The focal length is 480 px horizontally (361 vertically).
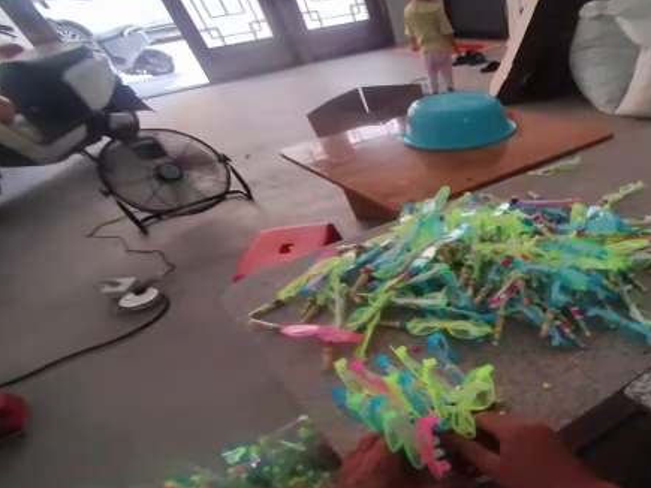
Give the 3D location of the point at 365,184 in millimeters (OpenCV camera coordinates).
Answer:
(103, -190, 1208)

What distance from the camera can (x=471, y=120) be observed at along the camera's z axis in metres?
1.27

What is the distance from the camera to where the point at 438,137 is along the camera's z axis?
4.251 feet

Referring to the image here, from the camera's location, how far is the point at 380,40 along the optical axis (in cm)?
574.9

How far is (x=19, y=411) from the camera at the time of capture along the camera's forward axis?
1.46 metres

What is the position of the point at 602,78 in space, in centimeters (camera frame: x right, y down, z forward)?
(152.6, -125.4, 250.9)

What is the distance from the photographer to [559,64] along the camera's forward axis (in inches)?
108.98

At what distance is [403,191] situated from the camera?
3.688 ft

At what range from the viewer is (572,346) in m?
0.54

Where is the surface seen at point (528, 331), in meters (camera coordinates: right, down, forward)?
(0.266, 0.153, 0.584)

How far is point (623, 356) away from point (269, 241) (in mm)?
1073

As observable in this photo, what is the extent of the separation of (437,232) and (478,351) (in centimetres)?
26.5

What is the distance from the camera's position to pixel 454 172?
1145mm

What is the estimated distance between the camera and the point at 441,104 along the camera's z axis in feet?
4.32
